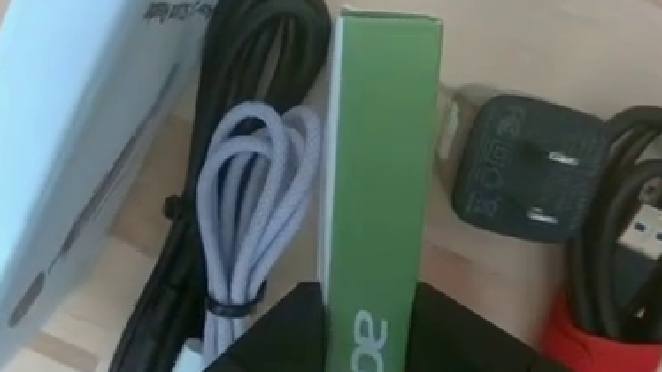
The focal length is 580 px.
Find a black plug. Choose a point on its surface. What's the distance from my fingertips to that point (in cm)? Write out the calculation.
Where the fingertips would meet: pixel (365, 301), depth ~ 10.9 cm
Black plug: pixel (524, 147), depth ~ 13.0 cm
Ahead = object depth - fingertip depth = 13.0 - 10.9 = 2.1 cm
Right of the fingertips ~ 3.8 cm
Down from the fingertips ~ -3.1 cm
Distance = sqrt(ahead**2 + right**2 + down**2) = sqrt(2.1**2 + 3.8**2 + (-3.1)**2) = 5.3 cm
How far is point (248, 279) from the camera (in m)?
0.153
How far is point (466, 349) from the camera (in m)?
0.076
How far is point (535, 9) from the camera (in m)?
0.159
